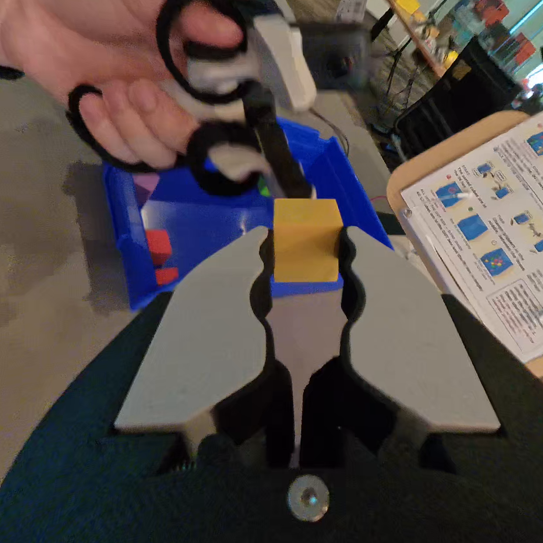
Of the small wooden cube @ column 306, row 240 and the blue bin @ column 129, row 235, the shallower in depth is the small wooden cube.
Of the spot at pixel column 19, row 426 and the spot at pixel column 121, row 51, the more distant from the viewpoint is the spot at pixel column 19, row 426.
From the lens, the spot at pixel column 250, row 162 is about 0.200 meters away.
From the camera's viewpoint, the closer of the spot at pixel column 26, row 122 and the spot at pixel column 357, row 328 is the spot at pixel column 357, row 328.
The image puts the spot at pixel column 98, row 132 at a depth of 0.203 meters.
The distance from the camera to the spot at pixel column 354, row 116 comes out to 2.798 meters.
